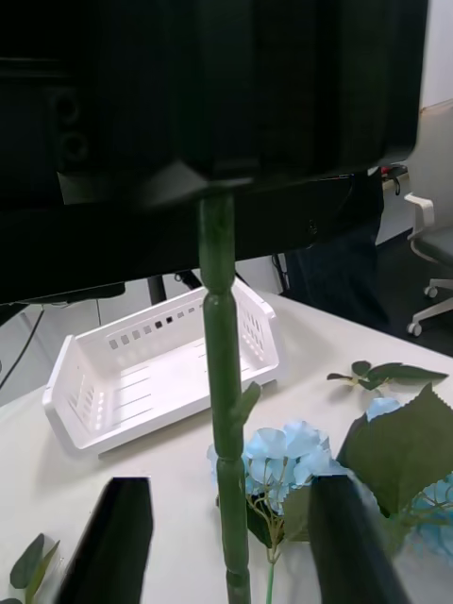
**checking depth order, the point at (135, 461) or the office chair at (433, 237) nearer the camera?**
the point at (135, 461)

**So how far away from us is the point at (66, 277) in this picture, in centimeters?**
~8.9 centimeters

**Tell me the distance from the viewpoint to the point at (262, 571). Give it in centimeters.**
~34.5 centimeters

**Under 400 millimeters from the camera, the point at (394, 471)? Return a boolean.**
true

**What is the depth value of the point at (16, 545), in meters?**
~0.461 meters

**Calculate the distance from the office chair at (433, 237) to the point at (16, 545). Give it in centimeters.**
~179.0 centimeters

